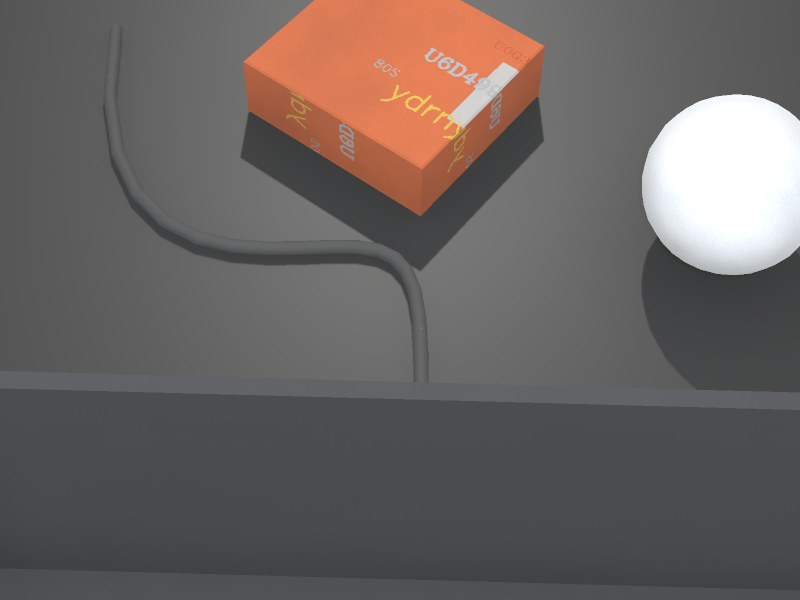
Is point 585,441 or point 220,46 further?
point 220,46

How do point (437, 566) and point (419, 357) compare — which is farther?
point (419, 357)

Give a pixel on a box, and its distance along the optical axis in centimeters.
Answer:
(395, 88), 58.0 centimeters

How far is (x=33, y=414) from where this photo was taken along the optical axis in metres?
0.407

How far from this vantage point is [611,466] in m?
0.424

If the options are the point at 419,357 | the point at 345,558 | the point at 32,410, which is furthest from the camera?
the point at 419,357

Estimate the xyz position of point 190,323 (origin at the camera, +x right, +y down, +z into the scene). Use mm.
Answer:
(-78, 9, 553)

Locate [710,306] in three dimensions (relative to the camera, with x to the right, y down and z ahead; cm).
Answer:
(11.7, 0.2, 56.0)

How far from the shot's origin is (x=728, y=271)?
0.543 meters

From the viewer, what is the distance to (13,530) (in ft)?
1.537

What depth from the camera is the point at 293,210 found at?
58.3cm

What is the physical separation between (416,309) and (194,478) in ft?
0.464

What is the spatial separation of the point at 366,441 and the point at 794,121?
21.8 cm

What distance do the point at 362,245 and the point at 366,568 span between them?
5.36 inches

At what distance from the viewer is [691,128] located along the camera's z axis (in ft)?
1.740

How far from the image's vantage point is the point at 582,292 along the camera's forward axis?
563 millimetres

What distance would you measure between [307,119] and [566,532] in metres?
0.211

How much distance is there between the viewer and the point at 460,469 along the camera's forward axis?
0.428 m
